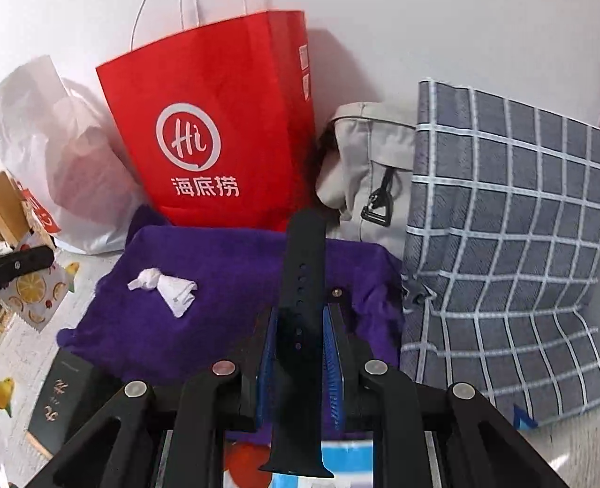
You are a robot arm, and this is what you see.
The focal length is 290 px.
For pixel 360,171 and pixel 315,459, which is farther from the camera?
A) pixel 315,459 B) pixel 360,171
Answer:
B) pixel 360,171
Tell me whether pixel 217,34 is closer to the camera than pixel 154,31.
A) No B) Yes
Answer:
B) Yes
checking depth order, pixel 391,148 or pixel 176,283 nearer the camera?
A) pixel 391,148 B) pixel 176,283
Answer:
A) pixel 391,148
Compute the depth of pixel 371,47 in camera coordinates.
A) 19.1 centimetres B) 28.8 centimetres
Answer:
B) 28.8 centimetres
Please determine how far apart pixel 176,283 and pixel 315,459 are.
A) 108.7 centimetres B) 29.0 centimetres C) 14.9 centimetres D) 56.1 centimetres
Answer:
B) 29.0 centimetres
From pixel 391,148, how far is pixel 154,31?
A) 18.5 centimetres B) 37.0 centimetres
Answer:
B) 37.0 centimetres
